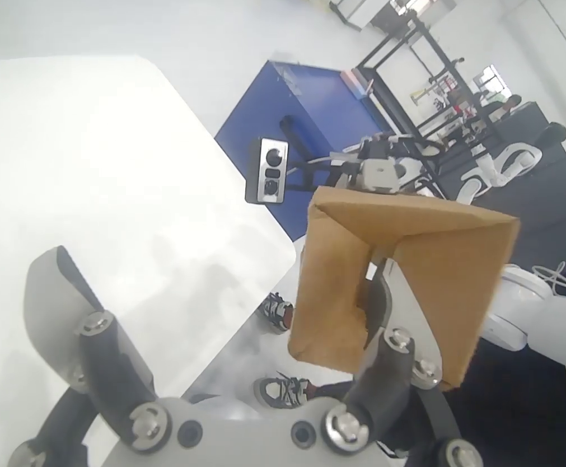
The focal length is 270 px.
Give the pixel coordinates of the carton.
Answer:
(440, 255)

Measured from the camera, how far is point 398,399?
7.0 centimetres

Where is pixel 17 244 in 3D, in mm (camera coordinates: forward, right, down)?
(288, -334, 12)

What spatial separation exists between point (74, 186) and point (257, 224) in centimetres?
34.8

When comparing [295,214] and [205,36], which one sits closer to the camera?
[295,214]

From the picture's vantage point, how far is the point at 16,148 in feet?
1.093

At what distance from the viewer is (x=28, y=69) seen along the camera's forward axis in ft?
1.277

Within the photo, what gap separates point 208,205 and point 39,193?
27.4cm

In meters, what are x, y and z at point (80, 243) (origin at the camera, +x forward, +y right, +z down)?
(0.339, -0.283, 0.013)

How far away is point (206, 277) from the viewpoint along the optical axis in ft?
1.482

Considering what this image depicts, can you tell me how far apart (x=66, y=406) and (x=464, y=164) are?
11.417 feet

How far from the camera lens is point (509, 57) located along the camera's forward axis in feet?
16.975

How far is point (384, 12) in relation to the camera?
18.529ft

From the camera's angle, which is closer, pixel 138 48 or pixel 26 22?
pixel 26 22

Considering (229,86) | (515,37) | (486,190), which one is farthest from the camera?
(515,37)

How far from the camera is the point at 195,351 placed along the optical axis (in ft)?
1.251

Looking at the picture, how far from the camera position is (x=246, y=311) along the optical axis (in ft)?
1.564

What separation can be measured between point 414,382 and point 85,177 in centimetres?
48.2
